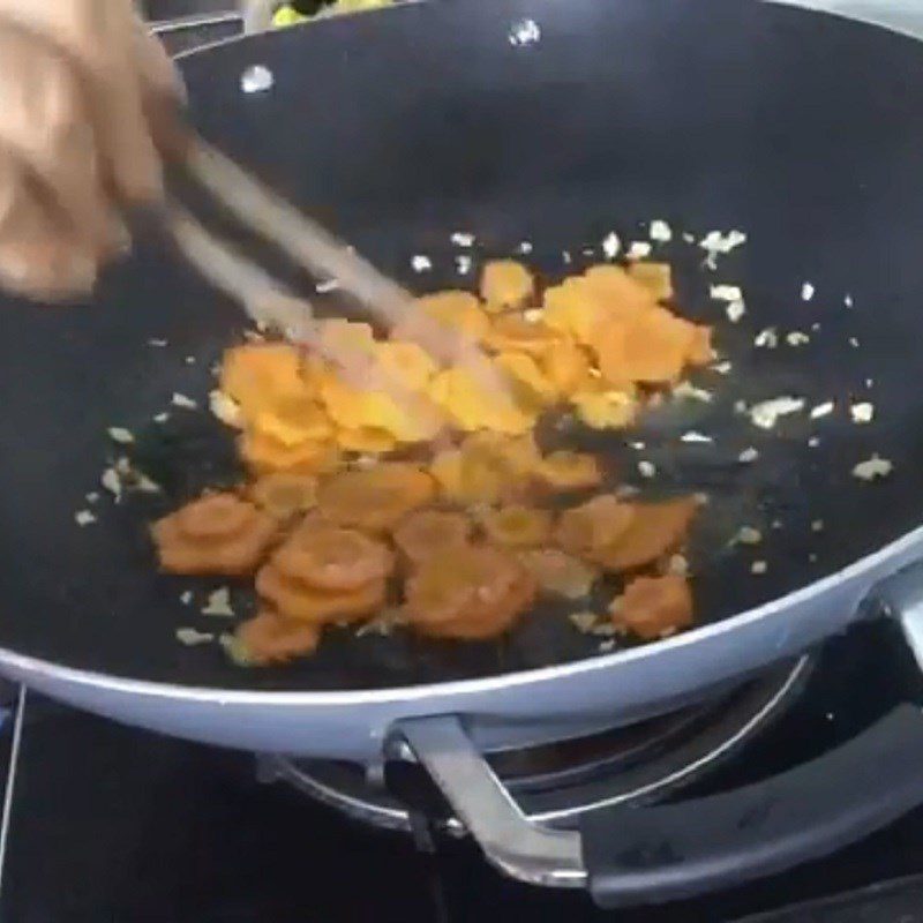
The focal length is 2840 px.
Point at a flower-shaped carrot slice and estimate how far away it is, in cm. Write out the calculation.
Pixel: (319, 599)
Endpoints: (256, 591), (382, 605)
Apparent size = √((382 − 256)² + (605 − 591)²) = 127 px
Real size ≈ 3.8 cm
Distance from the camera = focal length × real size / apparent size = 2840 × 3.8 / 127 = 85.0 cm
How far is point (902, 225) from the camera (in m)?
0.94
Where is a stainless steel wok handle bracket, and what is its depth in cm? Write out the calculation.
Pixel: (492, 808)
Endpoints: (409, 720), (570, 886)
Apparent size = √((570 − 409)² + (886 − 720)²) = 231 px
Real size ≈ 5.7 cm
Distance from the camera = focal length × real size / apparent size = 2840 × 5.7 / 231 = 70.1 cm
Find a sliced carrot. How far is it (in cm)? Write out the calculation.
Pixel: (468, 593)
Endpoints: (406, 603), (534, 583)
Apparent size = √((534 − 406)² + (603 − 583)²) = 130 px
Real size ≈ 3.9 cm
Distance from the camera = focal length × real size / apparent size = 2840 × 3.9 / 130 = 85.2 cm
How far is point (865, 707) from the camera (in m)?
0.81
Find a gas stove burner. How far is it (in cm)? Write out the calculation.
Pixel: (562, 763)
Endpoints: (267, 781), (797, 693)
Apparent size = √((797 − 267)² + (781 − 693)²) = 537 px
Real size ≈ 15.1 cm
Distance from the camera = focal length × real size / apparent size = 2840 × 15.1 / 537 = 79.9 cm
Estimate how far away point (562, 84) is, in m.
0.99
